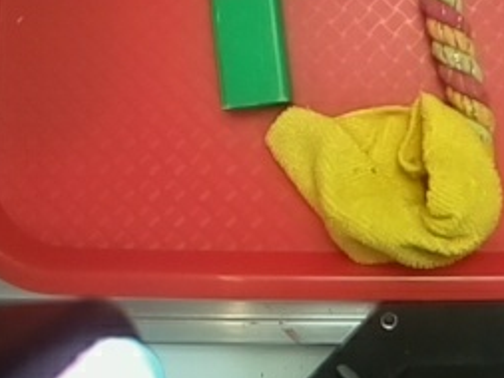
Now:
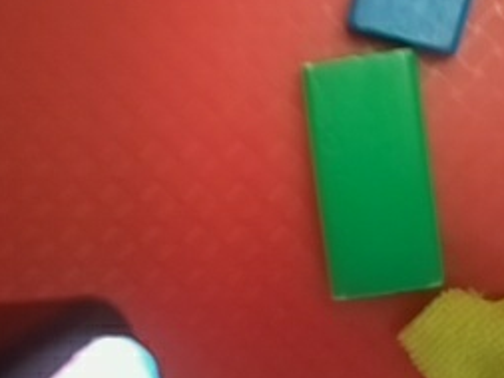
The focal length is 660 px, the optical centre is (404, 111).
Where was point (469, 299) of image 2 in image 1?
[305, 112]
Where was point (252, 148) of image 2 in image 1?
[182, 28]
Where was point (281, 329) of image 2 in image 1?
[196, 137]
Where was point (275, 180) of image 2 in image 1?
[195, 46]
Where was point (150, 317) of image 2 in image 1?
[117, 129]
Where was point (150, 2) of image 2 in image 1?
out of view
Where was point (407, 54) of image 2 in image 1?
out of view
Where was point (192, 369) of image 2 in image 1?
[141, 161]
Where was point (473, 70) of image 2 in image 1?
out of view
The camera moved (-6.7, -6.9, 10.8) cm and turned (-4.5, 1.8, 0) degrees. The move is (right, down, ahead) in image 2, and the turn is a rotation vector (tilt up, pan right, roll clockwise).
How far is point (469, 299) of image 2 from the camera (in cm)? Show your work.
Match in image 1: (305, 112)
Lens distortion: small
With the camera's turn undone = (305, 112) rotated by (4.5, -1.8, 0) degrees = (283, 60)
Parallax in y = 60 - 299 = -239 px
Pixels from centre = 60 - 111 = -51 px
Depth = (focal length * move down - pixels from centre * move ahead) / parallax = (660 * (-6.9) - (-51) * 10.8) / (-239) = (-4554 - (-550.8)) / (-239) = -4003.2 / (-239) = 16.7 cm
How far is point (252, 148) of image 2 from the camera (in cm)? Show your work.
Match in image 1: (182, 28)
Lens distortion: small
With the camera's turn undone = (182, 28) rotated by (4.5, -1.8, 0) degrees = (156, -27)
Parallax in y = -27 - 148 = -175 px
Pixels from centre = -27 - 111 = -138 px
Depth = (focal length * move down - pixels from centre * move ahead) / parallax = (660 * (-6.9) - (-138) * 10.8) / (-175) = (-4554 - (-1490.4)) / (-175) = -3063.6 / (-175) = 17.5 cm
